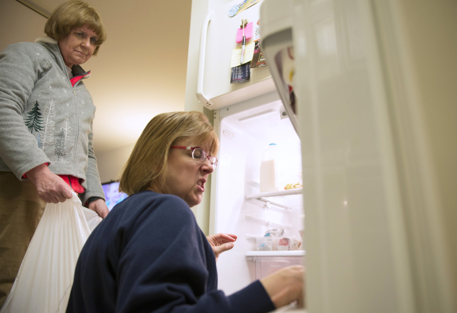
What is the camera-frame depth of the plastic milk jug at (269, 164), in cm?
165.5
